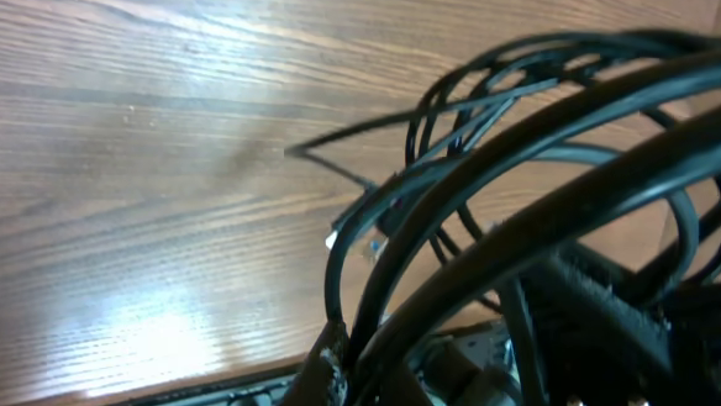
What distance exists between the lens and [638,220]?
0.733m

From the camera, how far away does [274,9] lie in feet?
1.230

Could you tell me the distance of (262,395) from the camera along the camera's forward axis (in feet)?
1.446

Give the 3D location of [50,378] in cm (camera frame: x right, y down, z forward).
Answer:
(-28.2, 15.9, 36.3)

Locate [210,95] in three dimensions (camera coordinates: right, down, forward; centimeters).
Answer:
(-13.8, -9.9, 36.8)

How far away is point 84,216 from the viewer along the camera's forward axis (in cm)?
34.6

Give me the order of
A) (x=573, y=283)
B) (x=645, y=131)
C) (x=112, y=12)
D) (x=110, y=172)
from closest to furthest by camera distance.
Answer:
1. (x=573, y=283)
2. (x=112, y=12)
3. (x=110, y=172)
4. (x=645, y=131)

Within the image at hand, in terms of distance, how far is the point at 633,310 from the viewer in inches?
4.74

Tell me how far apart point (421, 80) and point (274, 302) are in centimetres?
30.2

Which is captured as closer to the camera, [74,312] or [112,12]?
[112,12]

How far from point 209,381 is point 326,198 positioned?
235 millimetres

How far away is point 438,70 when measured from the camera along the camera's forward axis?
18.49 inches

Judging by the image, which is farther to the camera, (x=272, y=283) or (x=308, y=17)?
(x=272, y=283)

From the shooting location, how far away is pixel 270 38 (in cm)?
38.0

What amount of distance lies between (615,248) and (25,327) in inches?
33.12

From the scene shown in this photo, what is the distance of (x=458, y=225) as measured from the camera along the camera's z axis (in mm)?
537

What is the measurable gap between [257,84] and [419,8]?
20.1cm

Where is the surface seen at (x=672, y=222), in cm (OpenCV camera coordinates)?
(60.6, 3.8, 76.5)

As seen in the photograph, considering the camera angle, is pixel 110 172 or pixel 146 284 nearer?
pixel 110 172

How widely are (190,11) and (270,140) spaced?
0.131 meters

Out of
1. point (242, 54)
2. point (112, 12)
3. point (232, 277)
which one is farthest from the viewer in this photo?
point (232, 277)

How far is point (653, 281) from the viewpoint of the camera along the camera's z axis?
0.128 metres

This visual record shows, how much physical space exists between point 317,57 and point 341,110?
0.058 meters
